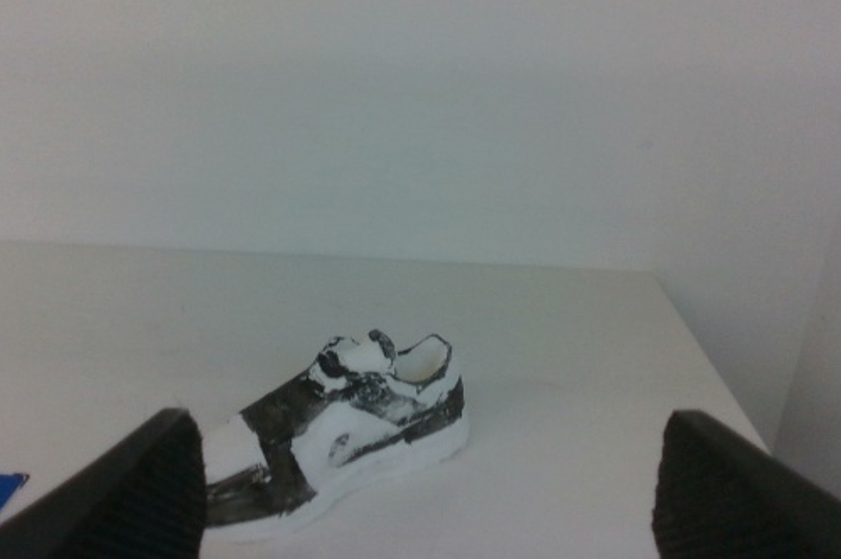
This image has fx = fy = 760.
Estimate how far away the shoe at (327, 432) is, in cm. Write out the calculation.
Physical size ≈ 6.6 cm
Opposite edges: (300, 374), (354, 490)
Size in pixels = √((354 − 300)² + (490 − 374)²) = 128 px
Depth = focal length × physical size ÷ size in pixels = 760 × 6.6 ÷ 128 = 39.2 cm
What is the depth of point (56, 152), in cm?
63.6
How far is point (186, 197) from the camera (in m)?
0.653
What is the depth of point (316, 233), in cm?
66.5
